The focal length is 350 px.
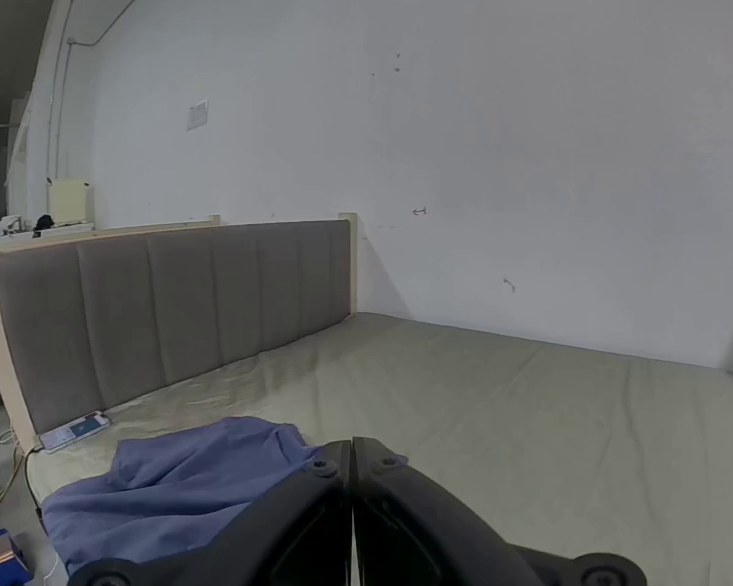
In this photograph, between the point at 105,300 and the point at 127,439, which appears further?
the point at 105,300

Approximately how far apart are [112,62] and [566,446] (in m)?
4.182

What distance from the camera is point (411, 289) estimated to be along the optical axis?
1278mm

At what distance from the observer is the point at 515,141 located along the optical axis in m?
0.987

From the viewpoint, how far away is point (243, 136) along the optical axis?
5.142 ft

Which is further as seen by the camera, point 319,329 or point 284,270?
point 319,329

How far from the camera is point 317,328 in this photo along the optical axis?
1.178 m

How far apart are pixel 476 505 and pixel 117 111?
3558 mm

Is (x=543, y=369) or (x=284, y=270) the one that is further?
(x=284, y=270)

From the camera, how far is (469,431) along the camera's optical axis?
587 mm

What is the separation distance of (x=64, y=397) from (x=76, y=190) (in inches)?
138.07

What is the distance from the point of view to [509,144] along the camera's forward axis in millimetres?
1000

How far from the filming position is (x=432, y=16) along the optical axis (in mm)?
1005

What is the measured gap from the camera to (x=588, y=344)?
977 mm

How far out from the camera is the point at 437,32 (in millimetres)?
1015

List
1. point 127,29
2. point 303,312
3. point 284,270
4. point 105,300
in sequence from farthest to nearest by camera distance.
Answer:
point 127,29
point 303,312
point 284,270
point 105,300

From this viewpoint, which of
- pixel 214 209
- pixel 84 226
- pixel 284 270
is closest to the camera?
pixel 284 270

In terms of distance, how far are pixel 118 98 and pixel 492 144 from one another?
3.152 meters

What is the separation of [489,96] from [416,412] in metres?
0.992

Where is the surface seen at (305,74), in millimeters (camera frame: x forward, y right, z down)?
(1323, -262, -956)

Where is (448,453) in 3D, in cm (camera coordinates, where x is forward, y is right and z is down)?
(52.7, 13.5, 26.4)

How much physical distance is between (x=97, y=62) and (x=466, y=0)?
3976 mm

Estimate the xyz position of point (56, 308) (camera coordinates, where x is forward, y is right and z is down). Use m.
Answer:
(0.478, -0.571, 0.030)
